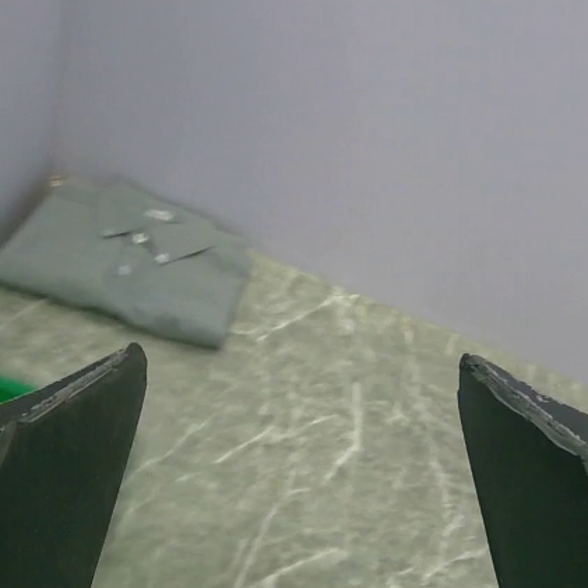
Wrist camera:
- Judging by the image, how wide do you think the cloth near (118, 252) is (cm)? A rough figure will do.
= 27
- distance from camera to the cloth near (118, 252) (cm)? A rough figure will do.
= 66
